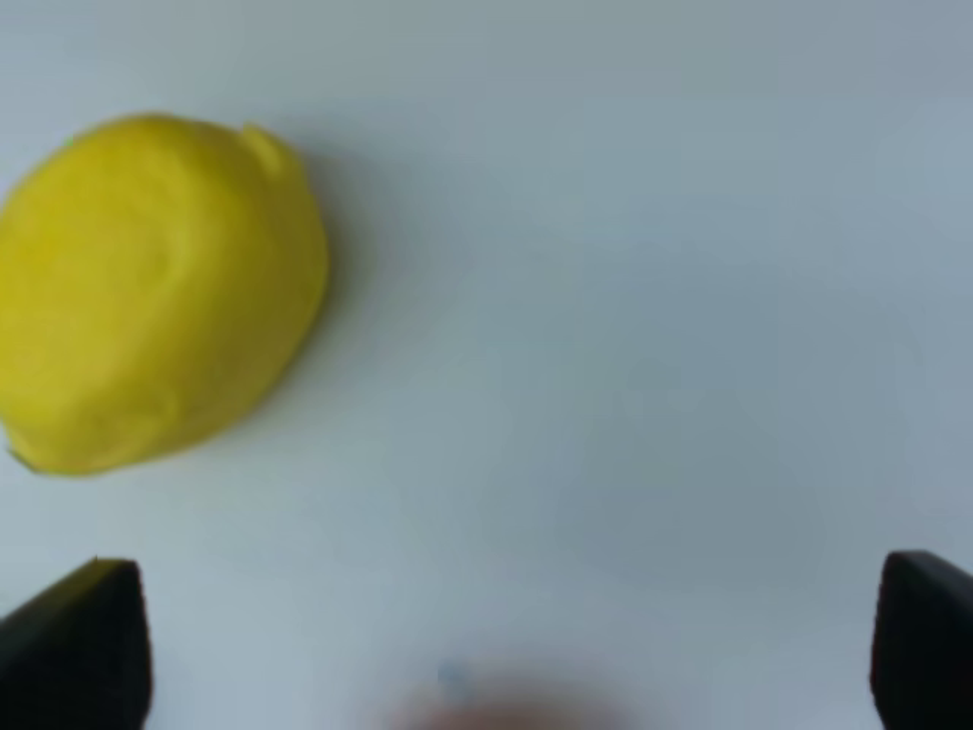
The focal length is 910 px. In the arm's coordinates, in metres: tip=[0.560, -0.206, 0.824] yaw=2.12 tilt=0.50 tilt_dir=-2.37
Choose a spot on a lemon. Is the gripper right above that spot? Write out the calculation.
Lemon: at (163, 247)
Spot straight below the gripper: (555, 543)
Error right in the image ≈ -0.071 m
Error up in the image ≈ 0.061 m
Image right, in the arm's axes = (cos(yaw), sin(yaw)) = (cos(2.12), sin(2.12)) = (-0.522, 0.853)
Image up, in the arm's axes = (-sin(yaw), cos(yaw)) = (-0.853, -0.522)
Move = error right · image right + error up · image up = -0.071 · (-0.522, 0.853) + 0.061 · (-0.853, -0.522) = (-0.015, -0.092) m
Target = tip + move = (0.560, -0.206) + (-0.015, -0.092) = (0.545, -0.298) m
Distance to move = √((-0.015)² + (-0.092)²) = 0.093 m
Lined up (within 0.02 m)? 0.093 ≥ 0.02, so no
